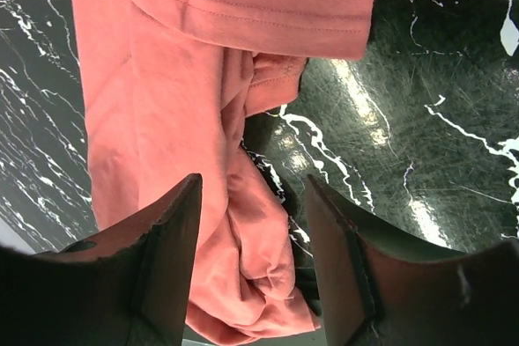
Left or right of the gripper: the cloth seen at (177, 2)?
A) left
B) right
A
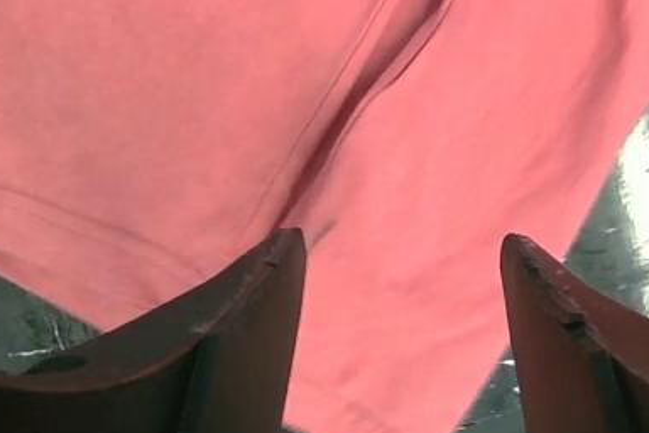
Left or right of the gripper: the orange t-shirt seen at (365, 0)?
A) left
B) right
A
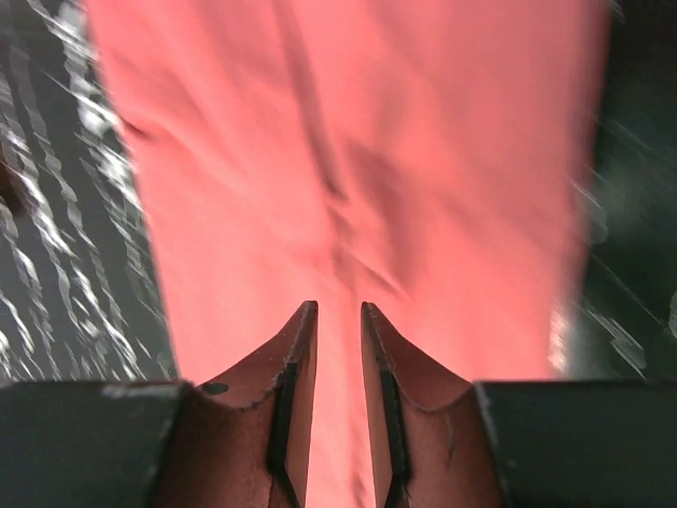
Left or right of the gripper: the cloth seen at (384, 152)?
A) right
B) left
A
